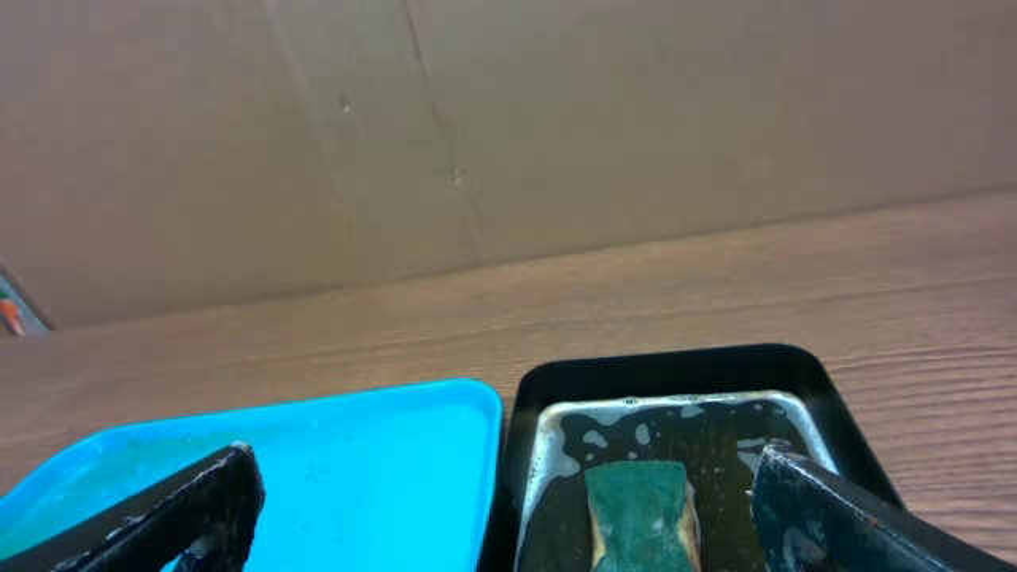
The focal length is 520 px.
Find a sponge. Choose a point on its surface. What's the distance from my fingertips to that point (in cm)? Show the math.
Where the fingertips would meet: pixel (502, 473), depth ≈ 9.5 cm
Sponge: pixel (641, 490), depth ≈ 26.5 cm
Ahead = object depth - fingertip depth = 26.5 - 9.5 = 17.0 cm
Right of the fingertips ≈ 7.1 cm
Down from the fingertips ≈ 7.2 cm
Distance = sqrt(ahead^2 + right^2 + down^2) = sqrt(17.0^2 + 7.1^2 + 7.2^2) = 19.8 cm
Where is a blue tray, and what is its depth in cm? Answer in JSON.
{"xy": [375, 458], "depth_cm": 37.6}
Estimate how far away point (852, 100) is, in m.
0.507
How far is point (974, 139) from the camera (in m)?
0.508
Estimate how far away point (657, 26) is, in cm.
50.0
